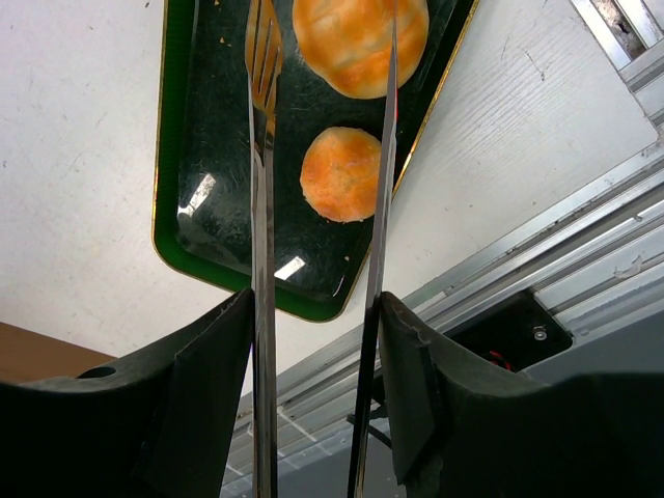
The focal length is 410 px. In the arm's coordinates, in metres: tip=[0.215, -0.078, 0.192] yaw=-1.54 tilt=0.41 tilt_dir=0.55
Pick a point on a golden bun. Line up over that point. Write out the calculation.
Golden bun: at (342, 160)
Going straight down, the gripper lands at: (369, 174)
Gap right in the image ≈ -0.018 m
Gap up in the image ≈ 0.009 m
Image right, in the arm's axes = (cos(yaw), sin(yaw)) = (cos(-1.54), sin(-1.54)) = (0.031, -1.000)
Image up, in the arm's axes = (-sin(yaw), cos(yaw)) = (1.000, 0.031)
Move = gap right * image right + gap up * image up = -0.018 * (0.031, -1.000) + 0.009 * (1.000, 0.031) = (0.008, 0.018) m
New position = tip + move = (0.215, -0.078) + (0.008, 0.018) = (0.223, -0.060) m
Distance to move = sqrt(0.008^2 + 0.018^2) = 0.01970 m
Lined up before the move (within 0.02 m)? 0.01970 < 0.02, so yes
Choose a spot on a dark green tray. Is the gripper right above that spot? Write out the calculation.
Dark green tray: at (201, 236)
Going straight down, the gripper lands at: (369, 174)
Gap right in the image ≈ -0.156 m
Gap up in the image ≈ -0.084 m
Image right, in the arm's axes = (cos(yaw), sin(yaw)) = (cos(-1.54), sin(-1.54)) = (0.031, -1.000)
Image up, in the arm's axes = (-sin(yaw), cos(yaw)) = (1.000, 0.031)
Move = gap right * image right + gap up * image up = -0.156 * (0.031, -1.000) + (-0.084) * (1.000, 0.031) = (-0.089, 0.153) m
New position = tip + move = (0.215, -0.078) + (-0.089, 0.153) = (0.126, 0.075) m
Distance to move = sqrt((-0.089)^2 + 0.153^2) = 0.177 m
Lined up (within 0.02 m)? 0.177 >= 0.02, so no
